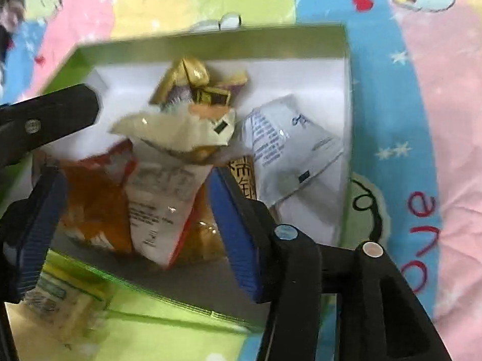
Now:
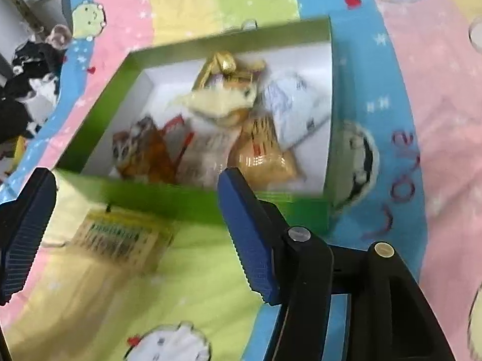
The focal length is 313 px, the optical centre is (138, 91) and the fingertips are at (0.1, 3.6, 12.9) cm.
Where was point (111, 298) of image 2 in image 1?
out of view
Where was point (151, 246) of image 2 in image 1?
[81, 310]
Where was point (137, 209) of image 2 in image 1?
[67, 257]
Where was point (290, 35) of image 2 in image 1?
[288, 42]
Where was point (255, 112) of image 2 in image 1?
[230, 149]
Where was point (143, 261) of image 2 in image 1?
[70, 328]
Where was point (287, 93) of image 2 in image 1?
[277, 128]
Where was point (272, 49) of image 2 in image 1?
[260, 58]
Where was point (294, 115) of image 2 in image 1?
[284, 160]
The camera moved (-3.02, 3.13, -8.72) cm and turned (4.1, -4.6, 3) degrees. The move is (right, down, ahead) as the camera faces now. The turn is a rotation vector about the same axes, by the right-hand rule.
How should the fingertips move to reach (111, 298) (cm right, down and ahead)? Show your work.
Same point in image 1: out of view, so can't triangulate
Depth ≈ 25.0 cm
Right of the camera ≈ -2.6 cm
Down from the camera ≈ 19.7 cm
Offset = (right, down, depth) - fingertips = (-2.6, 19.7, 25.0) - (0.1, 3.6, 12.9) = (-2.7, 16.1, 12.1) cm
If I closed now, would that point be between the fingertips? no
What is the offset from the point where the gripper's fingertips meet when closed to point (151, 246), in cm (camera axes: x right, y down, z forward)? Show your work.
Same point in image 1: (81, 310)
Lens distortion: too large to triangulate
Depth ≈ 25.8 cm
Right of the camera ≈ 1.2 cm
Down from the camera ≈ 14.0 cm
Offset = (right, down, depth) - fingertips = (1.2, 14.0, 25.8) - (0.1, 3.6, 12.9) = (1.1, 10.4, 12.9) cm
If I closed now, would that point be between the fingertips? no
